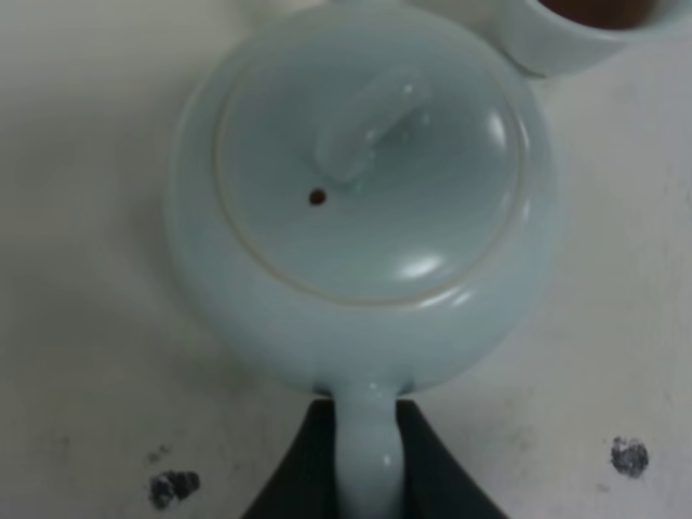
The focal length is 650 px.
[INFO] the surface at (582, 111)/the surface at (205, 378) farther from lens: The surface at (582, 111).
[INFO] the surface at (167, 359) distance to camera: 0.162 metres.
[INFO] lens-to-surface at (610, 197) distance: 0.185 metres.
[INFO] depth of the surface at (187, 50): 0.186 metres.
